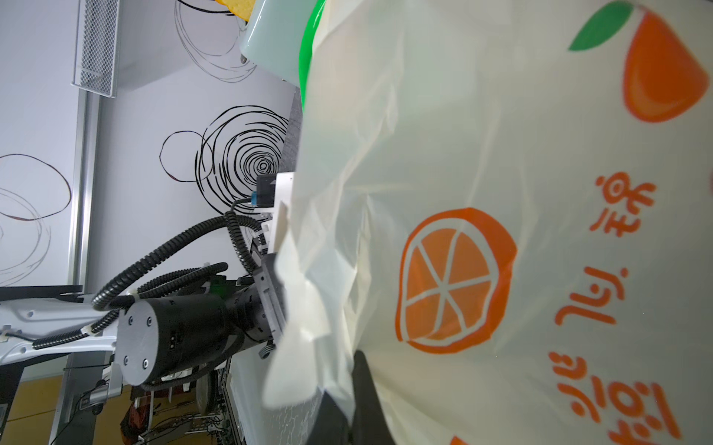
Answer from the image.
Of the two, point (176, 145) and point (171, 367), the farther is point (176, 145).
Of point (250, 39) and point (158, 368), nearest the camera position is point (158, 368).
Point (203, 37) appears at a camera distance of 57.6 centimetres.
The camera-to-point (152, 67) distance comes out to 54.1 centimetres.
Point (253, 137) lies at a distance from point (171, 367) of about 62.4 centimetres.
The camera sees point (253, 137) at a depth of 70.1 centimetres.
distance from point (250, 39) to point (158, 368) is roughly 50.0 centimetres
